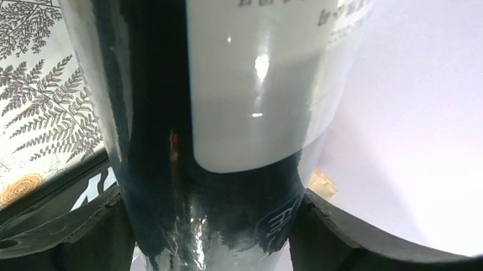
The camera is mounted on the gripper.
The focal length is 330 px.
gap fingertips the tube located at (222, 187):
6.7 centimeters
